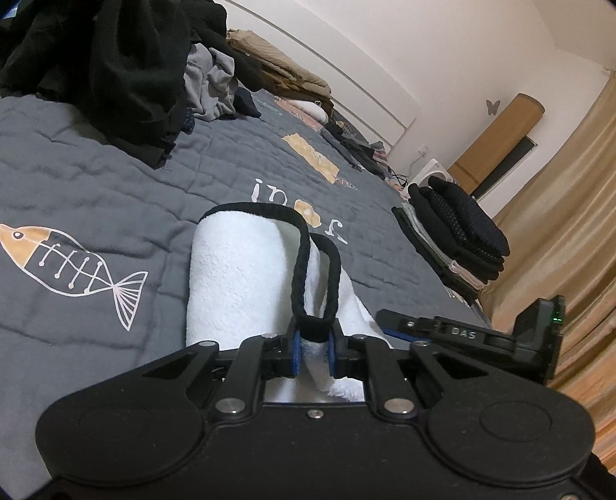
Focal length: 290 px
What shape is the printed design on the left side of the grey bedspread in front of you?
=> It is shaped like a fish with its bones showing.
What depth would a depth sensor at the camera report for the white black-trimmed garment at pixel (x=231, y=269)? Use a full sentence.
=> Measured from the camera, the white black-trimmed garment at pixel (x=231, y=269) is 180 millimetres away.
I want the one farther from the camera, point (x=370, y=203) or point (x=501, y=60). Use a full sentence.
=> When point (x=370, y=203) and point (x=501, y=60) are compared by camera distance, the farther is point (x=501, y=60).
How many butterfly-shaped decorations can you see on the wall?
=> Just one.
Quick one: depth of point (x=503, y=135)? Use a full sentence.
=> The image puts point (x=503, y=135) at a depth of 1615 millimetres.
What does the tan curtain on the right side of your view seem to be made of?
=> Shiny, satin-like fabric.
